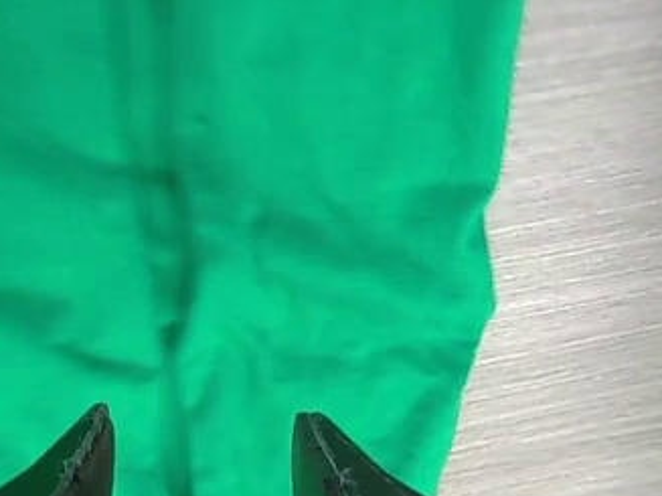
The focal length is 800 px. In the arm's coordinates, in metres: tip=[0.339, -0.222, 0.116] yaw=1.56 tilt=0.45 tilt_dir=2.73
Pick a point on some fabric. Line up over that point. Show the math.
Fabric: at (124, 122)
Going straight down, the gripper lands at: (147, 234)
Offset right in the image ≈ -0.005 m
Offset up in the image ≈ 0.034 m
Image right, in the arm's axes = (cos(yaw), sin(yaw)) = (cos(1.56), sin(1.56)) = (0.011, 1.000)
Image up, in the arm's axes = (-sin(yaw), cos(yaw)) = (-1.000, 0.011)
Move = offset right · image right + offset up · image up = -0.005 · (0.011, 1.000) + 0.034 · (-1.000, 0.011) = (-0.034, -0.005) m
New position = tip + move = (0.339, -0.222) + (-0.034, -0.005) = (0.305, -0.227) m
Distance to move = √((-0.034)² + (-0.005)²) = 0.034 m
Lined up before moving (within 0.02 m)? 0.034 ≥ 0.02, so no
